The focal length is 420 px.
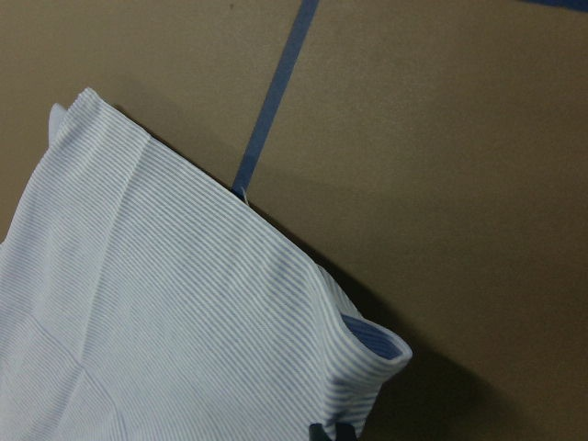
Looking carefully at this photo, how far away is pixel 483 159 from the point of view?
0.174 meters

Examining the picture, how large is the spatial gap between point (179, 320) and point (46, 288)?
143mm

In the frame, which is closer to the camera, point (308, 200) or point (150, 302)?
point (308, 200)

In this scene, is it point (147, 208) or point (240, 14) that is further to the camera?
point (147, 208)

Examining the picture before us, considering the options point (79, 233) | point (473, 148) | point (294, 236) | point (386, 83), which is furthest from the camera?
point (79, 233)

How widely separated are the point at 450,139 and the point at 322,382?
4.46 inches

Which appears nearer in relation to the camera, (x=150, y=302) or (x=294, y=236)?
(x=294, y=236)

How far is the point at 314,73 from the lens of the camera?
21.6 cm

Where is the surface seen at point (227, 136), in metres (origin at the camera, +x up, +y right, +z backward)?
(0.047, -0.039, -0.243)

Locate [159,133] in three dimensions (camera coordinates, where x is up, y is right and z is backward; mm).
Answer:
(55, -87, -272)

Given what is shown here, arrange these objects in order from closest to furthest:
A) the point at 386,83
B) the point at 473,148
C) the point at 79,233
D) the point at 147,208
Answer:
the point at 473,148 → the point at 386,83 → the point at 147,208 → the point at 79,233

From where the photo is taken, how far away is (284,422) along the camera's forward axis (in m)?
0.203

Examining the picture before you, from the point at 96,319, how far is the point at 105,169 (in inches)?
4.00

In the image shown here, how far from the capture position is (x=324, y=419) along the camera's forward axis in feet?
0.520

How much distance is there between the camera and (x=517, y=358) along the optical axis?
0.537 ft

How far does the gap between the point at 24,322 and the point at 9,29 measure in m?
0.260

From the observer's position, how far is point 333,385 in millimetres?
155

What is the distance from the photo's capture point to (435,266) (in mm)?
181

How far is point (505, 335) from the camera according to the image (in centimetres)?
16.6

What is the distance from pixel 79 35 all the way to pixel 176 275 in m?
0.211

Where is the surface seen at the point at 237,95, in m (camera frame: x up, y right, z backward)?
(0.070, -0.033, -0.241)

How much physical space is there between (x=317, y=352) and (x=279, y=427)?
45 millimetres

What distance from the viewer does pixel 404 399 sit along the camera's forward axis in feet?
0.605
